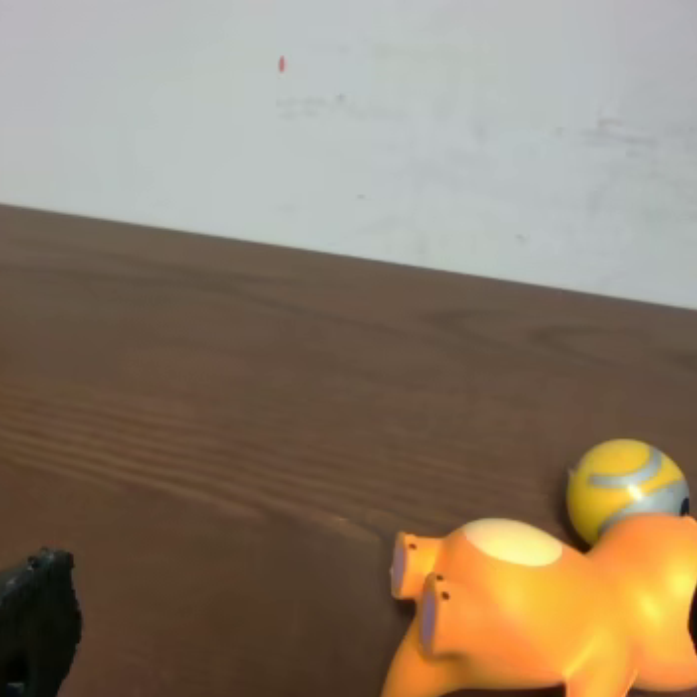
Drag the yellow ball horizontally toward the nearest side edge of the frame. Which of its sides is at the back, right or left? left
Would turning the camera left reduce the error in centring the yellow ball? no
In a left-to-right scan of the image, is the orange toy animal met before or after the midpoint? after
